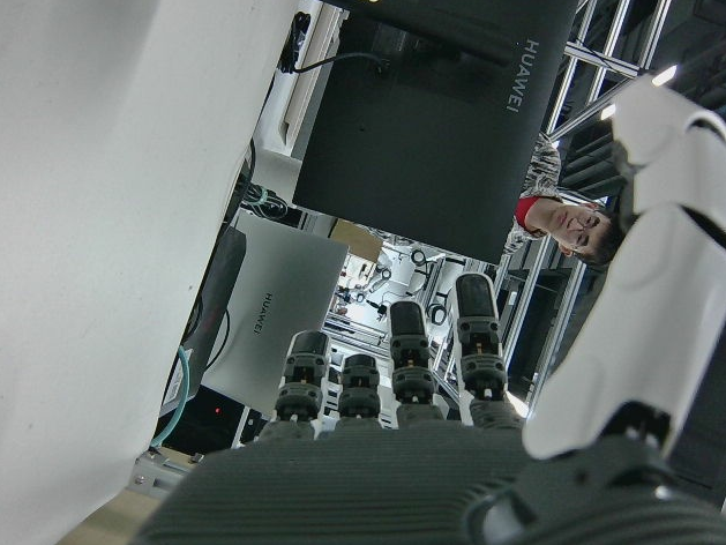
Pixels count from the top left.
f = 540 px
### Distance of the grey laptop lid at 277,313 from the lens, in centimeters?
~91.0 cm

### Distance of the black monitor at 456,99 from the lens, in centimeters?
~76.1 cm

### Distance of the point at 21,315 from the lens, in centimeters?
~26.8 cm

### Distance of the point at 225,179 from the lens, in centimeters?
~52.8 cm

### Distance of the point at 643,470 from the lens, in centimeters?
~6.3 cm

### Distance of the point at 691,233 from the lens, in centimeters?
~7.3 cm

